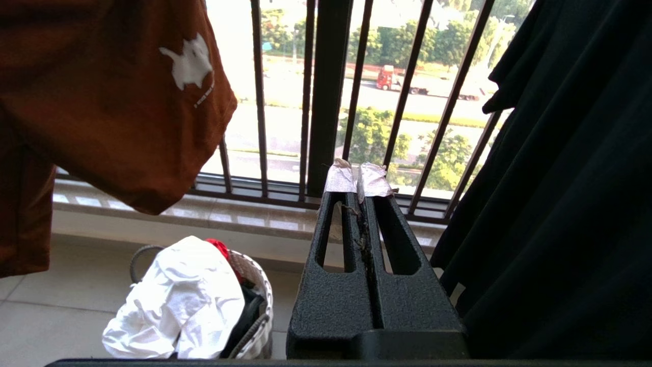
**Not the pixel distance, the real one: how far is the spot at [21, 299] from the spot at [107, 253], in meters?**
0.300

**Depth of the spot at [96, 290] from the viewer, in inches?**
49.2

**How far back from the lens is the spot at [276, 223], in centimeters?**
118.0

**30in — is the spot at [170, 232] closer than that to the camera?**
nope

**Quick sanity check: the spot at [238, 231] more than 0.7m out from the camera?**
yep

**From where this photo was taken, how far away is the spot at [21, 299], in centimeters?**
120.7

